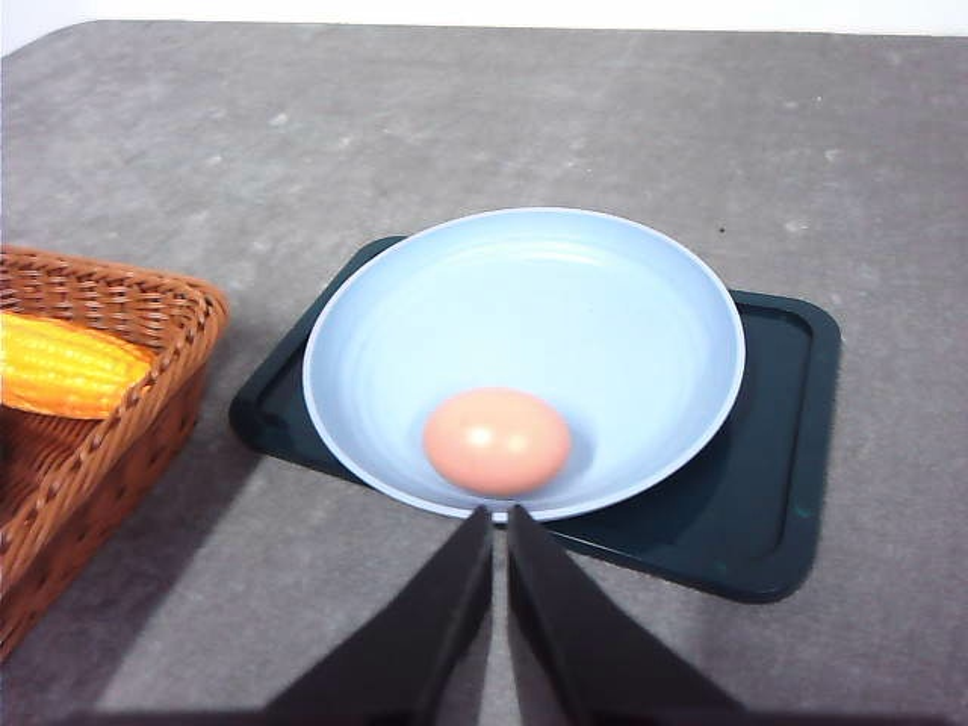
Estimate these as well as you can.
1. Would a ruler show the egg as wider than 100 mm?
No.
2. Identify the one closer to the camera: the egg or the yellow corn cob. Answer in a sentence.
It's the egg.
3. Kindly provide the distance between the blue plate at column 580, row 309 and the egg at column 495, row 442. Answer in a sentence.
It's about 121 mm.
